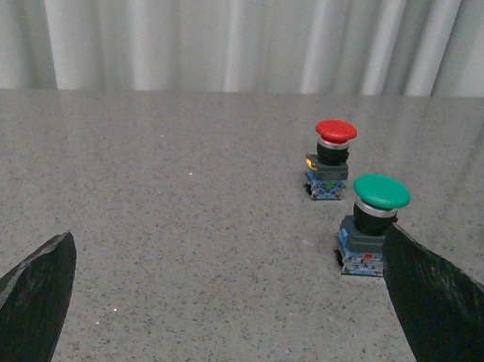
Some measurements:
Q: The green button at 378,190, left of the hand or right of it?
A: right
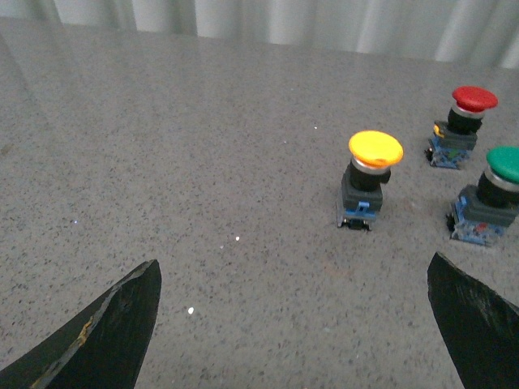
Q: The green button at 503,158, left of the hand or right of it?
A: right
